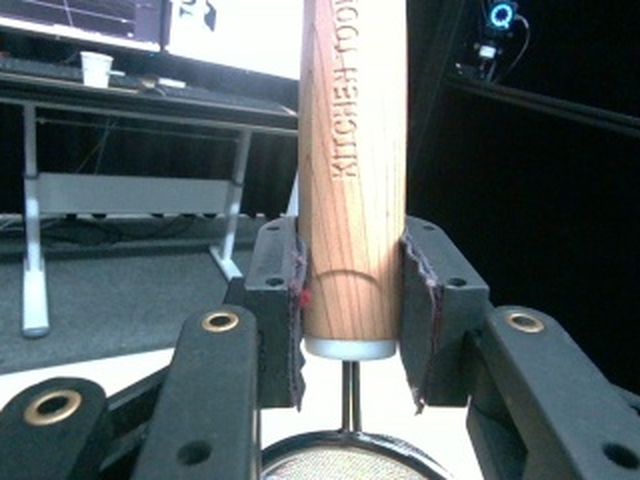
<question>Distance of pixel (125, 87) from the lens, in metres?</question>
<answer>1.2 m</answer>
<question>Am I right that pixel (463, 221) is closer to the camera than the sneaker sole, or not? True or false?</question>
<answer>I can't see the sneaker sole here.</answer>
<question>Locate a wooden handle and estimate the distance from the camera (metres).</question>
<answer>(353, 171), 0.1 m</answer>
